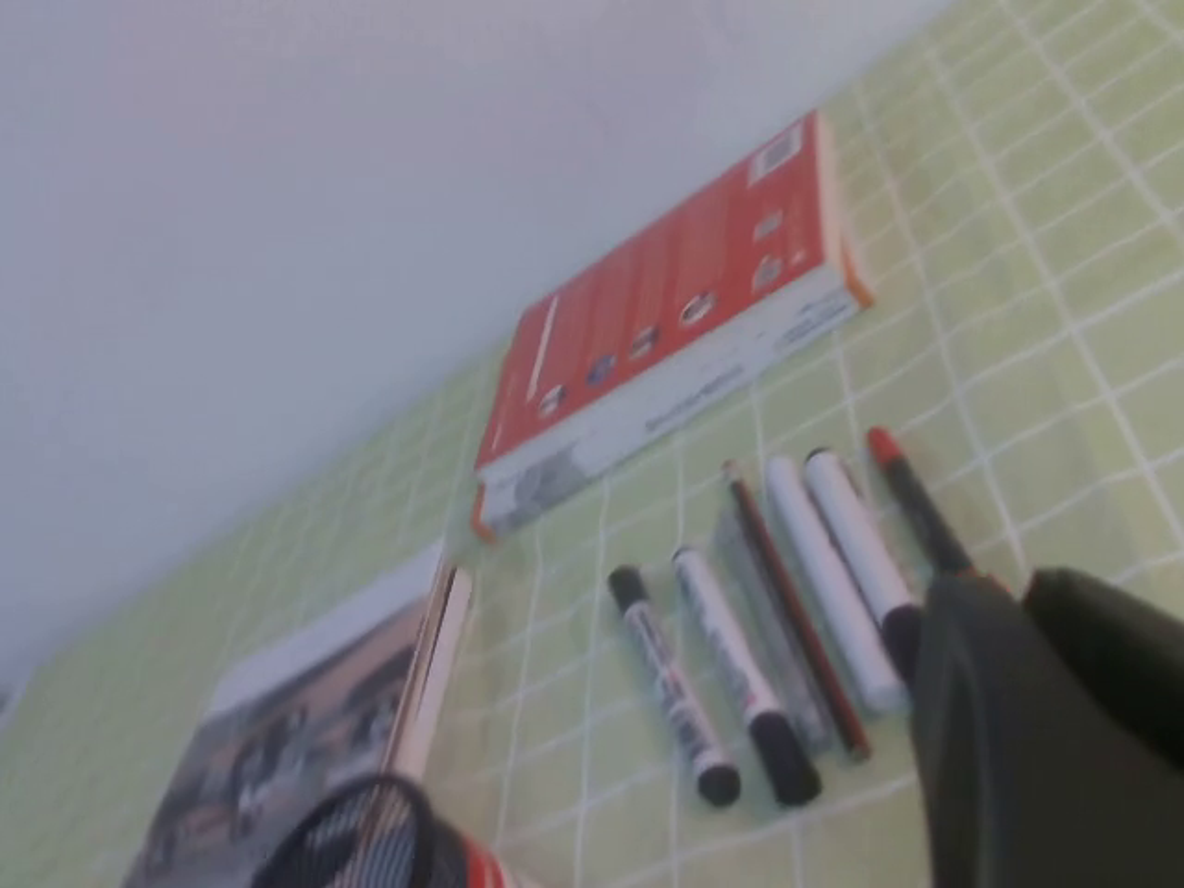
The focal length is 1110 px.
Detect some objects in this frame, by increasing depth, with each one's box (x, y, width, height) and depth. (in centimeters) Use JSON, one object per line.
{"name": "white marker", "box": [672, 546, 149, 259], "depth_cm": 36.6}
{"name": "white marker", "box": [766, 457, 140, 255], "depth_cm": 38.4}
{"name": "red and black marker", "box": [868, 427, 107, 148], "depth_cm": 38.5}
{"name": "white marker", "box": [609, 566, 131, 241], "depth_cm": 38.7}
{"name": "white marker", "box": [803, 450, 118, 220], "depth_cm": 38.8}
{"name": "red and white book", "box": [474, 111, 397, 427], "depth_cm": 57.4}

